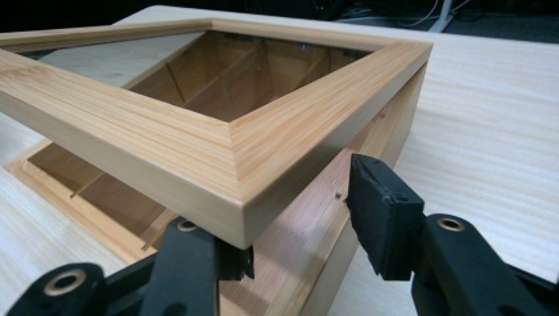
From the camera, how far is the point at <137, 132> (cm)? 8.0 centimeters.
The point at <557, 150> or the point at <199, 24>: which one is farther away from the camera? The point at <199, 24>.
What distance is there between the point at <547, 195> and the point at <144, 269> (cm)? 27.2 centimeters.
How far from the camera would you say the point at <547, 195> is (cm)? 21.1 centimeters.
Give the depth of the point at <137, 153> relative to the camera. Give it in cm. 7.2 centimeters.
Depth to the point at <295, 216>, please. Give it in cm. 22.4 centimeters.
